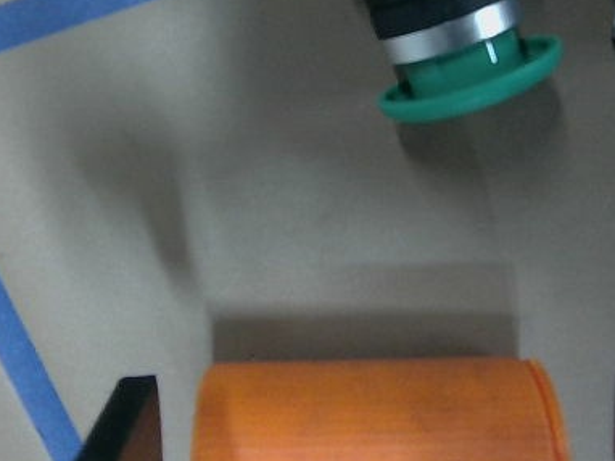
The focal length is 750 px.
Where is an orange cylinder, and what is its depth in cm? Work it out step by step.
Position in the image: (409, 431)
Endpoints: (195, 431), (564, 431)
Size in pixels = 564 - 195 = 369 px
True size ≈ 8.0 cm
Depth = focal length · true size / size in pixels = 750 · 8.0 / 369 = 16.3 cm
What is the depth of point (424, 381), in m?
0.169
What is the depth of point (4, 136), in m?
0.176
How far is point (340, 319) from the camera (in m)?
0.191
